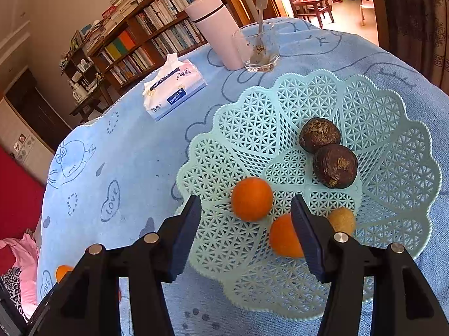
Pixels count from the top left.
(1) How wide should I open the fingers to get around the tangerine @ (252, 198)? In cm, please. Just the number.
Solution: 3.5
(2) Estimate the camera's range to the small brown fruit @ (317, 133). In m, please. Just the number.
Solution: 0.181
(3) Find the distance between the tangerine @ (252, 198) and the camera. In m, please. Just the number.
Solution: 0.156
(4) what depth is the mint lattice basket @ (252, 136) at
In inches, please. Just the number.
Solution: 8.6
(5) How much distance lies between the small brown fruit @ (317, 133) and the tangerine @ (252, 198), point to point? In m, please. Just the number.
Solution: 0.086
